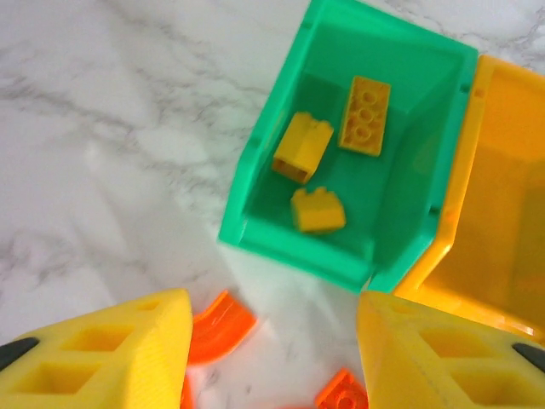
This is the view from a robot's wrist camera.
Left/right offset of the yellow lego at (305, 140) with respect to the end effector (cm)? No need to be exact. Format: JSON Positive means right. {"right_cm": 2}
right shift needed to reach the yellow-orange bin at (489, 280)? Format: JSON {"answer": true}
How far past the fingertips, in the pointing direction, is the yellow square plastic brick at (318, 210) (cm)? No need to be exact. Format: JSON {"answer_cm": 13}
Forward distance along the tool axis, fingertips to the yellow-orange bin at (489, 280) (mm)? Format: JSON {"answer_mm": 136}
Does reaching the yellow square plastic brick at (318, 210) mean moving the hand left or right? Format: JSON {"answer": "right"}
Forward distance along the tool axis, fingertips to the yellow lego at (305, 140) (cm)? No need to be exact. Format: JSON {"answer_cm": 17}
